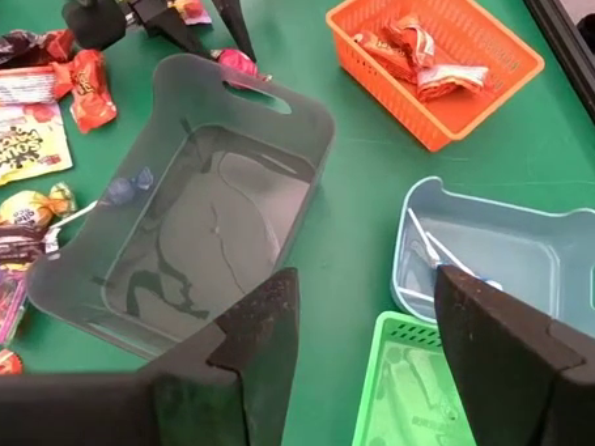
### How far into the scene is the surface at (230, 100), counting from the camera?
about 34.2 cm

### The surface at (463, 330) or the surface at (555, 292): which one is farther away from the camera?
the surface at (555, 292)

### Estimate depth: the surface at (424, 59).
about 36.5 cm

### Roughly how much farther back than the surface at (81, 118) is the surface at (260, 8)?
about 5.6 cm

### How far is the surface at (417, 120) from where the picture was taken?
about 34.3 cm

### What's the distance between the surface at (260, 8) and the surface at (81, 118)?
about 19.9 cm

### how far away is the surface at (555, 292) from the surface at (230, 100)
about 30.1 cm

